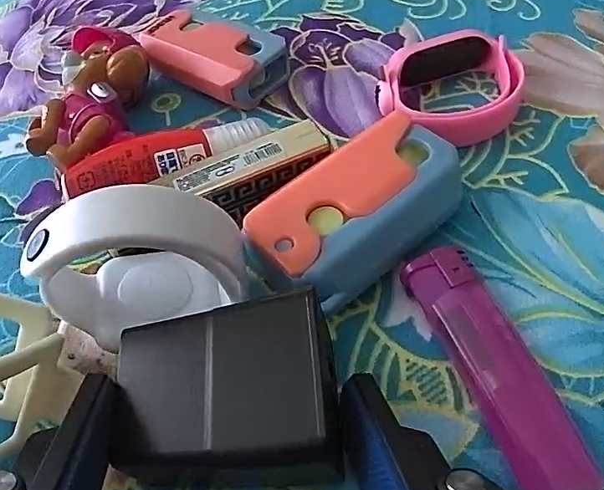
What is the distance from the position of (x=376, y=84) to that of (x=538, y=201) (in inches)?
3.40

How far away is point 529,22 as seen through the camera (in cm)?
22.2

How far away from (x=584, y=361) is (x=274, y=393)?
0.087 metres

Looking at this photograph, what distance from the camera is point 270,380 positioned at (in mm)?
105

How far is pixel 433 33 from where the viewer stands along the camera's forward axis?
225mm

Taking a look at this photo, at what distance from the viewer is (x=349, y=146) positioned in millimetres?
158

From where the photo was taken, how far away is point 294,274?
0.133 meters

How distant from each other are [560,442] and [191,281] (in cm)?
10.7

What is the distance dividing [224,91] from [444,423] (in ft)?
0.485

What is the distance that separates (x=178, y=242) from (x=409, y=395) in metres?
0.070

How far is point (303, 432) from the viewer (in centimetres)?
9.6

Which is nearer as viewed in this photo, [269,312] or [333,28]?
[269,312]

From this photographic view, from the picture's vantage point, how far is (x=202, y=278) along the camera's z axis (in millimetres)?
143

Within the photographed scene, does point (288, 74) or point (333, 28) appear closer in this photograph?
point (288, 74)

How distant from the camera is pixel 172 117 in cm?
20.9

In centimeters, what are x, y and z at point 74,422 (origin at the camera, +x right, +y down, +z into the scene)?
(-4.4, 3.5, 8.9)

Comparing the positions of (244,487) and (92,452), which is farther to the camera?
(244,487)

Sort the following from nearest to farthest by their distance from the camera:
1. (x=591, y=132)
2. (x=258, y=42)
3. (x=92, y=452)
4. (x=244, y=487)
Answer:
(x=92, y=452)
(x=244, y=487)
(x=591, y=132)
(x=258, y=42)

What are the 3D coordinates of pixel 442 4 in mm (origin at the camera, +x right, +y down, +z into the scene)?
(76, -123, 239)

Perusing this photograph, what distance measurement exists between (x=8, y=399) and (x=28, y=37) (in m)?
0.259

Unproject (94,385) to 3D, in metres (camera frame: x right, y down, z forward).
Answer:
(-0.045, 0.031, 0.103)

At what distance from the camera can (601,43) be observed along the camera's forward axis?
0.209 metres

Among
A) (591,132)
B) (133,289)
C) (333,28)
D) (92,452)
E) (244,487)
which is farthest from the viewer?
(333,28)
